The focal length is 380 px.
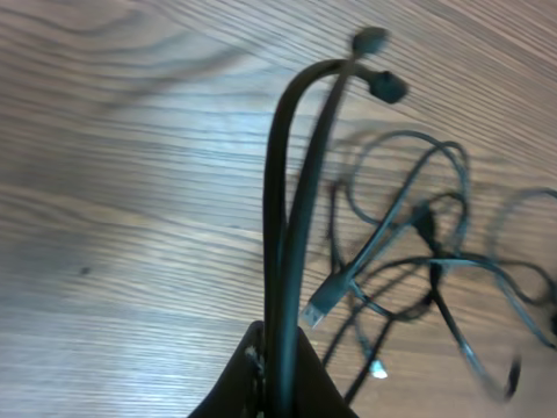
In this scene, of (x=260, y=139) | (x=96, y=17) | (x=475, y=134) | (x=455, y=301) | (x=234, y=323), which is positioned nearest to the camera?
(x=96, y=17)

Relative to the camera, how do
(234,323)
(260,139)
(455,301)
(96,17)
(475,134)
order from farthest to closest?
(455,301) > (475,134) > (234,323) > (260,139) > (96,17)

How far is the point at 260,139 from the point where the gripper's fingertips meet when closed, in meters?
0.195

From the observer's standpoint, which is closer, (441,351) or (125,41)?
(125,41)

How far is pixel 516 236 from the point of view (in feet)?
1.244

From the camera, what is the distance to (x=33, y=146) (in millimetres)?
225

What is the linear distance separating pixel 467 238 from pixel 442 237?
30 millimetres

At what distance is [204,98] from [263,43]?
55 millimetres

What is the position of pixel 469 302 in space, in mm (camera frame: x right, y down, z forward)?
(193, 95, 378)

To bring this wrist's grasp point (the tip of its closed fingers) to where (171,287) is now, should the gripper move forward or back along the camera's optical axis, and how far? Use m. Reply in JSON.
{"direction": "forward", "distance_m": 0.177}

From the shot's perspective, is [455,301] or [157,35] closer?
[157,35]

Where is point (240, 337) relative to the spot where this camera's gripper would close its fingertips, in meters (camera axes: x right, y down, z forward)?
(-0.030, 0.068, 0.205)

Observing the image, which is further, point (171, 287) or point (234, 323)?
point (234, 323)

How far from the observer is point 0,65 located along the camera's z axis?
0.211 m

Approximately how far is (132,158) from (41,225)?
7.0 centimetres

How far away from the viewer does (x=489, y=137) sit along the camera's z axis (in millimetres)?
338

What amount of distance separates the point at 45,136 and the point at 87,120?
0.084 feet

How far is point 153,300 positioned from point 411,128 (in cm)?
24.1

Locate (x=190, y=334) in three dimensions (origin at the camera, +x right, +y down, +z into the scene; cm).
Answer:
(-6.6, 9.5, 28.5)

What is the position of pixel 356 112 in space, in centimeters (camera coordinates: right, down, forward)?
(6.0, -7.4, 28.9)

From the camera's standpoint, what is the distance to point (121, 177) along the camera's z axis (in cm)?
24.5

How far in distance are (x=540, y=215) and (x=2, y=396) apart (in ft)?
1.600

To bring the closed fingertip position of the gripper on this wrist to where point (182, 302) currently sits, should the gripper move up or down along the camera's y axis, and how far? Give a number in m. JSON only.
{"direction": "down", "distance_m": 0.035}

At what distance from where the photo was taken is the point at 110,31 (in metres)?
0.225

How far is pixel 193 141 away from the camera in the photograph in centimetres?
25.4

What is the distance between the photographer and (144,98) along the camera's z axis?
0.239 metres

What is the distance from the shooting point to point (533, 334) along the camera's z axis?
424 mm
